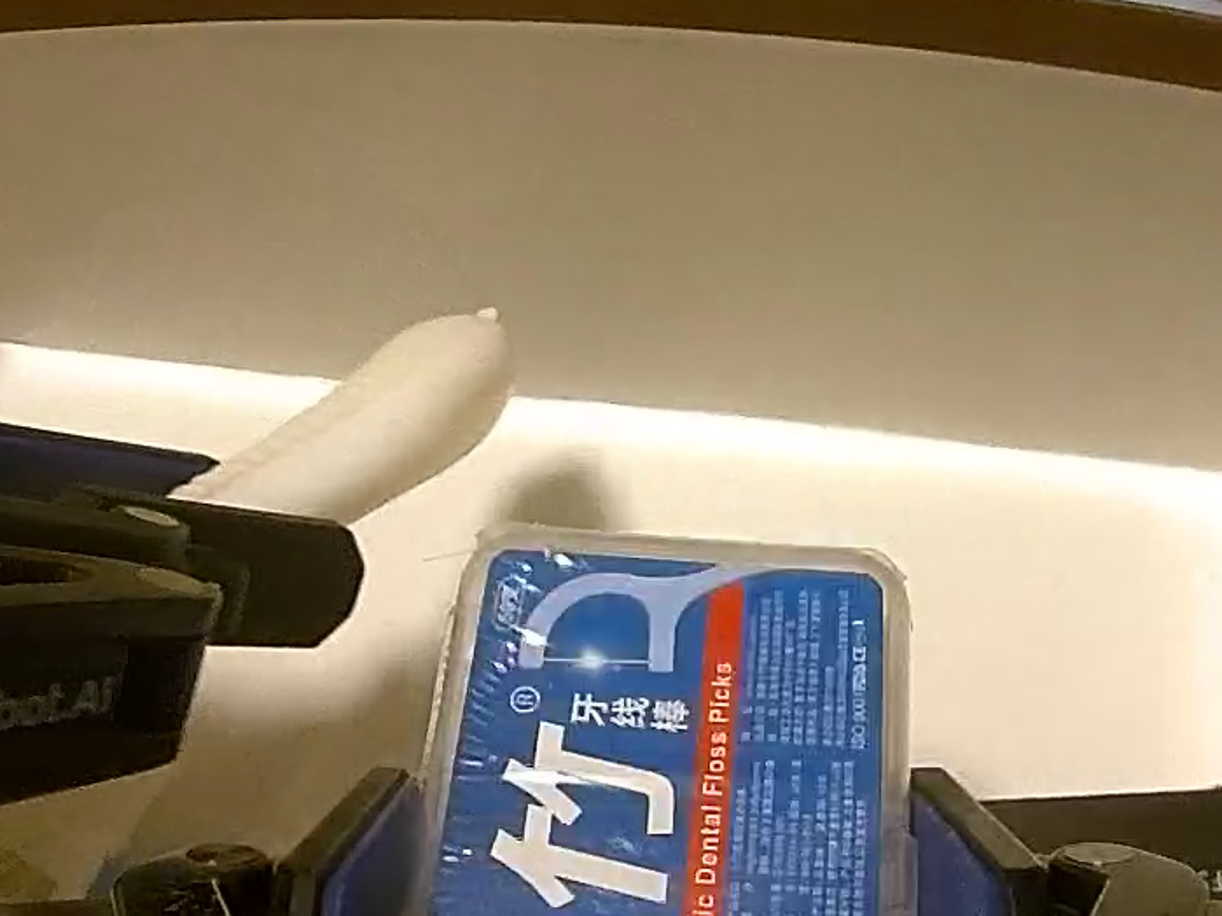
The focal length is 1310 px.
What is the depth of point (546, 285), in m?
0.25
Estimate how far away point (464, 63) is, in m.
0.21
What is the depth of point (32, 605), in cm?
9.9
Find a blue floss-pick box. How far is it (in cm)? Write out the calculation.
Position in the image: (679, 831)
Endpoints: (434, 841), (903, 867)
Apparent span = sqrt((903 - 434)**2 + (867 - 841)**2) = 470 px
Physical span ~ 4.4 cm
Depth = focal length * physical span / apparent span = 1310 * 4.4 / 470 = 12.3 cm
